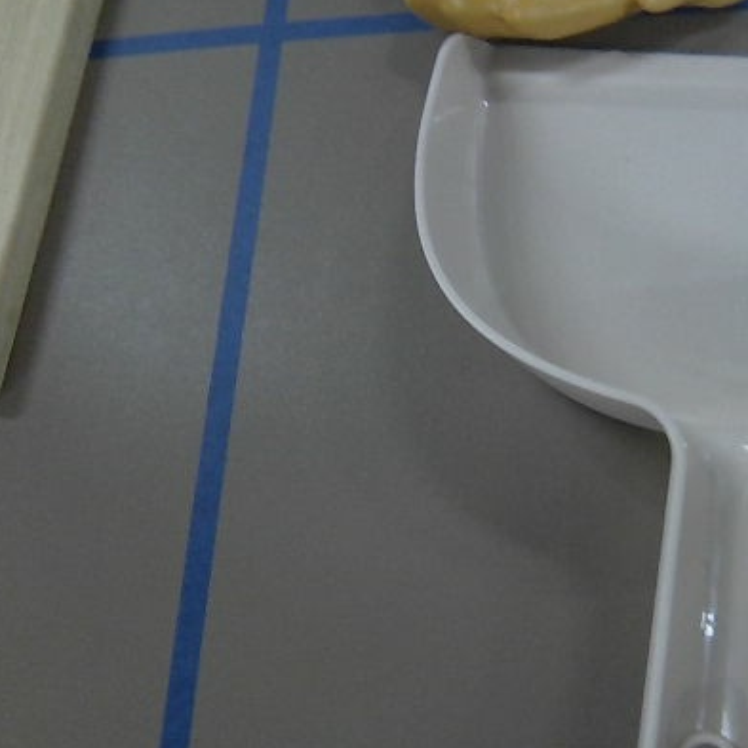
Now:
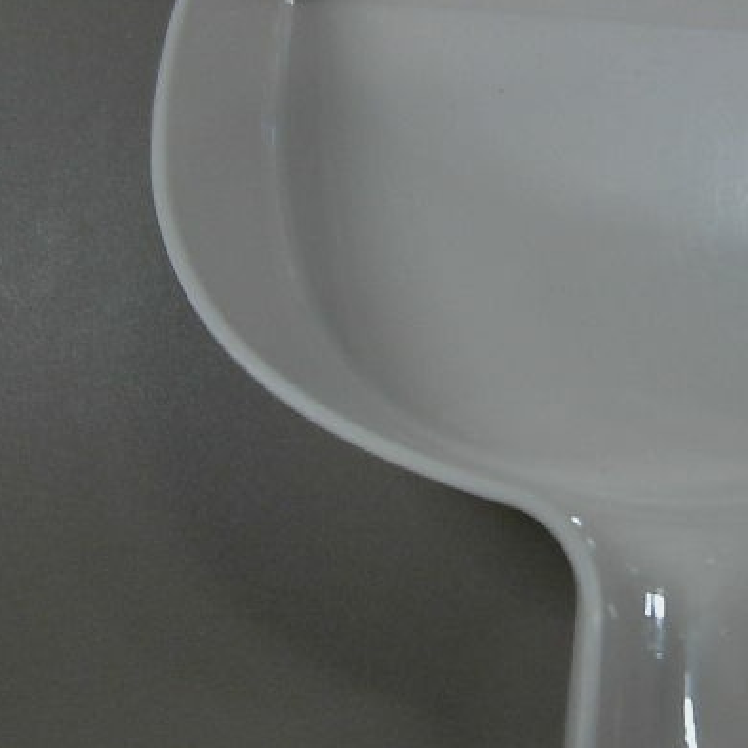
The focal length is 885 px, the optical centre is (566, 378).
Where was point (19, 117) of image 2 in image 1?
[305, 183]
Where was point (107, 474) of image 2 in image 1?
[365, 414]
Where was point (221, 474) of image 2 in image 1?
[438, 415]
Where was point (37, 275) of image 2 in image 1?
[318, 286]
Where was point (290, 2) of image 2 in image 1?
[485, 104]
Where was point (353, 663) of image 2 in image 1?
[524, 537]
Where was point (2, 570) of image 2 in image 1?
[299, 473]
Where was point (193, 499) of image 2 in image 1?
[420, 430]
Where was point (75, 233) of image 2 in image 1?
[342, 258]
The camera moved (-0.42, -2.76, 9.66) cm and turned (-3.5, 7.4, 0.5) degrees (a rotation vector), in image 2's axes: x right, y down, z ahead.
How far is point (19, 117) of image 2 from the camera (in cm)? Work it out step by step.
Match in image 1: (305, 183)
Lens distortion: small
With the camera's turn undone = (305, 183) rotated by (3.5, -7.4, -0.5) degrees = (168, 117)
Disparity in x = 168 - 19 = 149 px
Pixels from centre = 168 - 566 = -398 px
Depth = (focal length * move right - pixels from centre * move ahead) / disparity = (885 * (-0.42) - (-398) * 9.66) / 149 = (-371.7 - (-3844.68)) / 149 = 3472.98 / 149 = 23.3 cm
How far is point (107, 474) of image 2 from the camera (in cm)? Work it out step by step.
Match in image 1: (365, 414)
Lens distortion: small
With the camera's turn undone = (365, 414) rotated by (3.5, -7.4, -0.5) degrees = (241, 363)
Disparity in x = 241 - 107 = 134 px
Pixels from centre = 241 - 566 = -325 px
Depth = (focal length * move right - pixels from centre * move ahead) / disparity = (885 * (-0.42) - (-325) * 9.66) / 134 = (-371.7 - (-3139.5)) / 134 = 2767.8 / 134 = 20.7 cm
